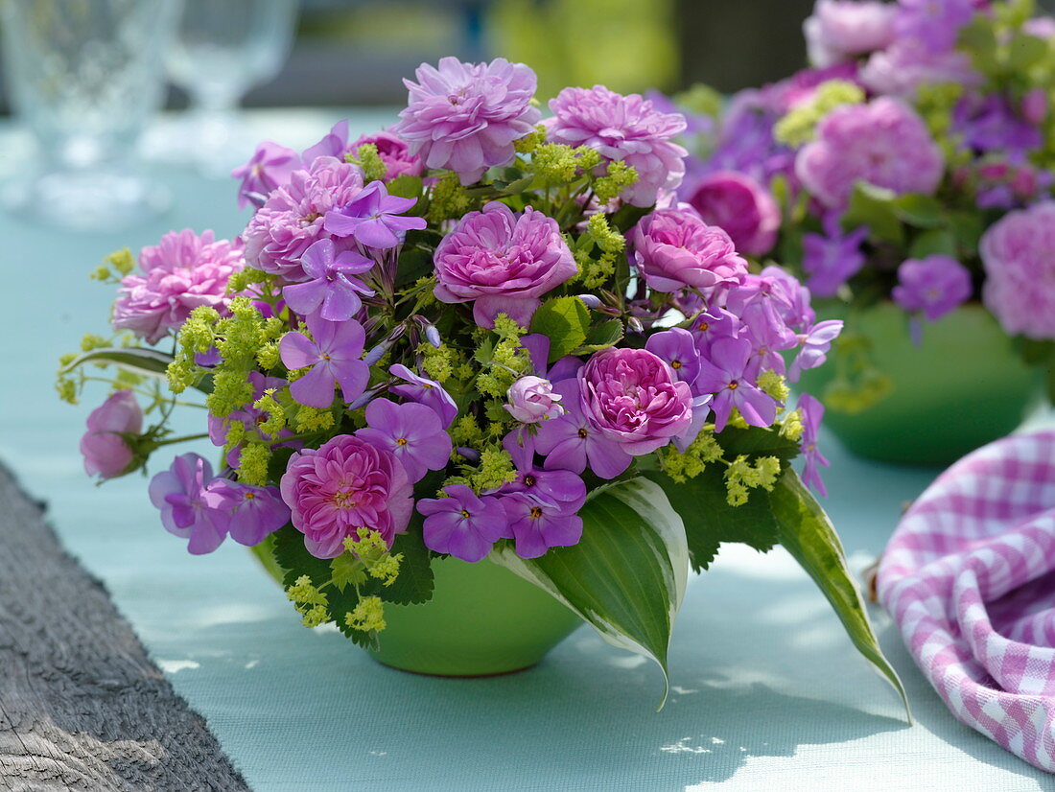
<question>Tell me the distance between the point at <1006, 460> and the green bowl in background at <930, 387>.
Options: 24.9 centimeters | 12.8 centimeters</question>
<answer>12.8 centimeters</answer>
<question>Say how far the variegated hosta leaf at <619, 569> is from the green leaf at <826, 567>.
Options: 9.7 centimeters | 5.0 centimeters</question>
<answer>9.7 centimeters</answer>
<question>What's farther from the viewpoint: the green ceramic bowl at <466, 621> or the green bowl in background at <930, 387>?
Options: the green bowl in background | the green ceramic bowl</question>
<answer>the green bowl in background</answer>
